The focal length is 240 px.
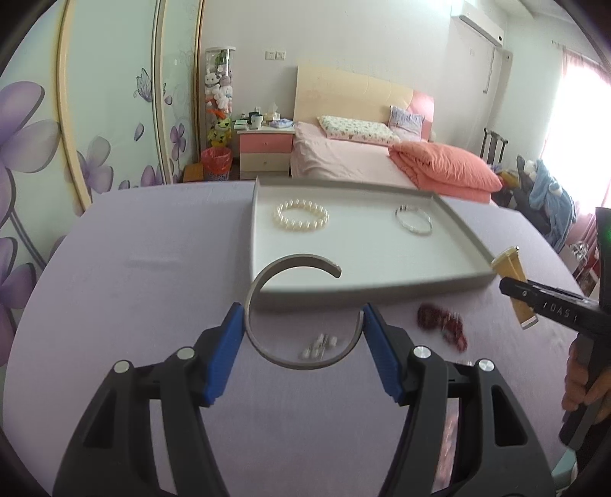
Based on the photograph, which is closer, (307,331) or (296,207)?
(307,331)

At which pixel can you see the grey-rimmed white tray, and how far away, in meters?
(464, 226), 0.320 meters

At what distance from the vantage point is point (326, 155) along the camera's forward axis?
1.402 meters

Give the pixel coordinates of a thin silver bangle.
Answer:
(413, 219)

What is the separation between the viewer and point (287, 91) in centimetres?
176.9

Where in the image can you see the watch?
[508,268]

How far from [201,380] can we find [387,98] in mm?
2501

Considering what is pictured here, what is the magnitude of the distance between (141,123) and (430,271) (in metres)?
1.337

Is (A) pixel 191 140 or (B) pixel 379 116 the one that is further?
(B) pixel 379 116

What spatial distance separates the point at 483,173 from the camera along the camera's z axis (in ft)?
3.747

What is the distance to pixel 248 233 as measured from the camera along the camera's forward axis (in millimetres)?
289

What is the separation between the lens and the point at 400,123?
1910 millimetres

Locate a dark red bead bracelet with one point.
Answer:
[443, 325]

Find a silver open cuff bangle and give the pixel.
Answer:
[298,259]

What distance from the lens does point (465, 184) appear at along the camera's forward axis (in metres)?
1.149

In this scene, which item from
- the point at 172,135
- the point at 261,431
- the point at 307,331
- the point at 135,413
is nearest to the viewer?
the point at 135,413

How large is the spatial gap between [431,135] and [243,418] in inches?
112.20

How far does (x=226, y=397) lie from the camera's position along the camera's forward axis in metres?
0.146

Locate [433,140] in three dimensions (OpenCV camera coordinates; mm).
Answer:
(1461, -1234, 2166)

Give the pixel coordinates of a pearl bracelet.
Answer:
(302, 215)

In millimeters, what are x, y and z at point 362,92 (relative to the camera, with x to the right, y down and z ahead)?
(547, -1474, 1806)

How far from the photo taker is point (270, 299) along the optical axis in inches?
7.64

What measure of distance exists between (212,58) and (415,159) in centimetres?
174.9
